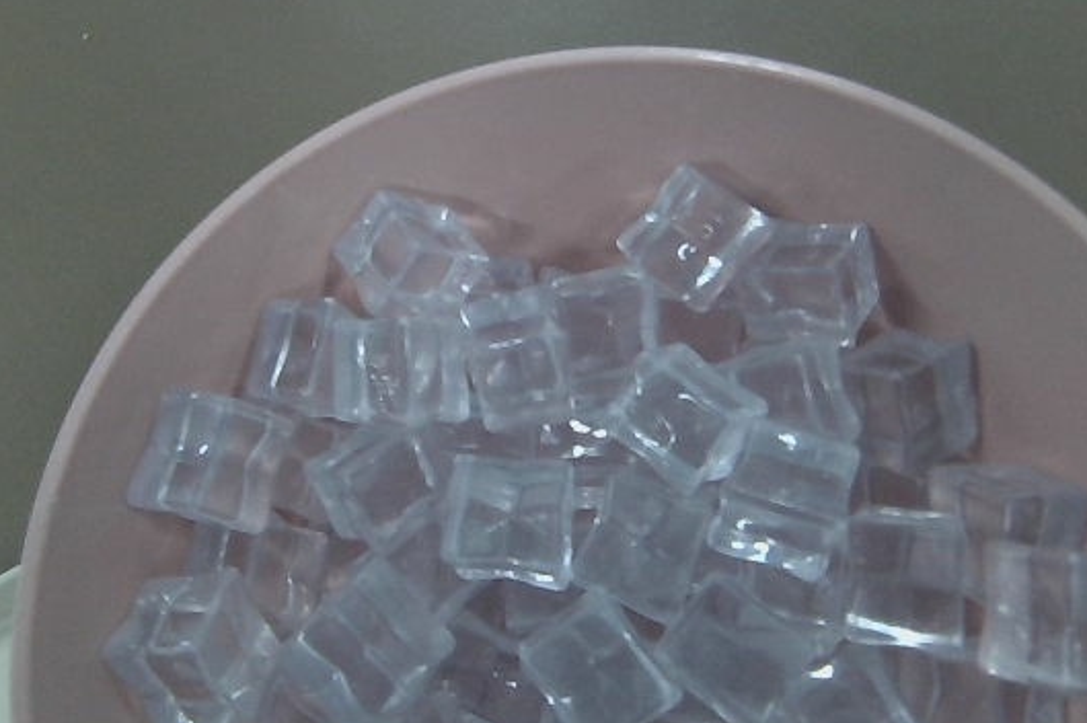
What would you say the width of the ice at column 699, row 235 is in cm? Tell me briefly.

Around 2.3 cm across.

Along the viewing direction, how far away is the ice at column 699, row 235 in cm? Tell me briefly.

Somewhere near 20.4 cm.

